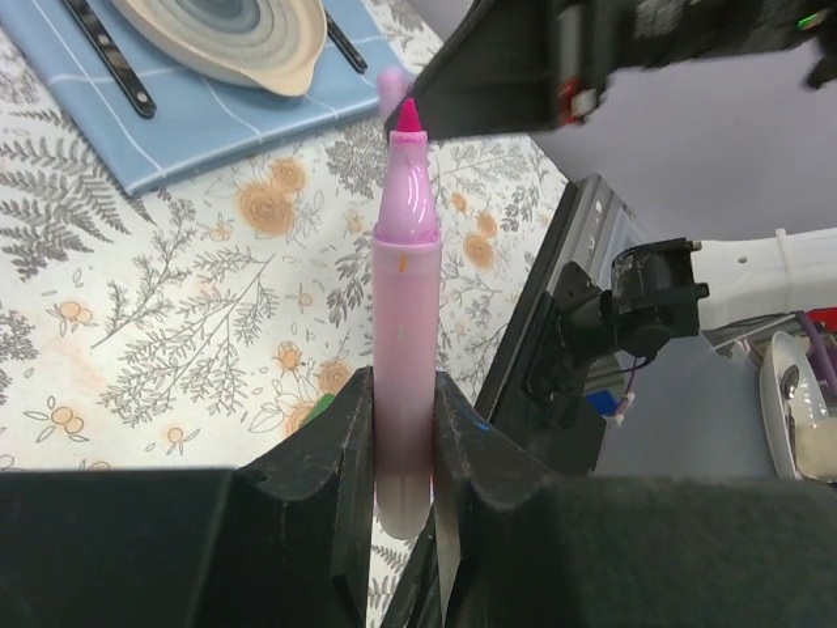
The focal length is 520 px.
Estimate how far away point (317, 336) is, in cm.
37.8
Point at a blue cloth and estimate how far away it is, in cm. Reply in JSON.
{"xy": [211, 123], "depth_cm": 38.0}
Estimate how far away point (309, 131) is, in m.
0.43
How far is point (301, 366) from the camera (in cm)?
36.2
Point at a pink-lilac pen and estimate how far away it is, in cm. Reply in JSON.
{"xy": [406, 236], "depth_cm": 9.8}
